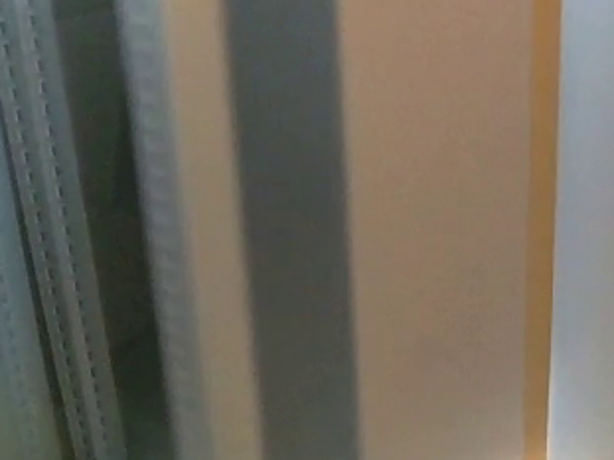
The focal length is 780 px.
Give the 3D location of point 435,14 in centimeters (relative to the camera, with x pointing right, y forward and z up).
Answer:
(1.4, 8.2, 2.3)

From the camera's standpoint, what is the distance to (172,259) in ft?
0.245

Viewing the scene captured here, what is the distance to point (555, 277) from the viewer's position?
103 millimetres

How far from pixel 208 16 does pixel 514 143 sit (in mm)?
42

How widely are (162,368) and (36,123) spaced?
2.8 centimetres

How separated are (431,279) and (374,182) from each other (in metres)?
0.015

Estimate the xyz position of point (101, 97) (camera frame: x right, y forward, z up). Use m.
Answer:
(-0.019, 0.076, 0.013)

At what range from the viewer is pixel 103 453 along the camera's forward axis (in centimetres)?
8.9

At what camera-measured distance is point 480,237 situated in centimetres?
9.3

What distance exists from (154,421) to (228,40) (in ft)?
0.142

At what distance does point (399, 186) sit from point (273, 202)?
0.016 m

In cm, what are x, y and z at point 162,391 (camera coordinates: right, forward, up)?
(-1.6, 8.7, -1.8)

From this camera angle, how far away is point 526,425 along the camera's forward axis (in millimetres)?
107

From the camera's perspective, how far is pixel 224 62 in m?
0.070

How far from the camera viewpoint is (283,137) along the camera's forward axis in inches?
2.93

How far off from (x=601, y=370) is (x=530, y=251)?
1.7cm

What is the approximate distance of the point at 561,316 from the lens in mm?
102

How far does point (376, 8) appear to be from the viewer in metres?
0.077
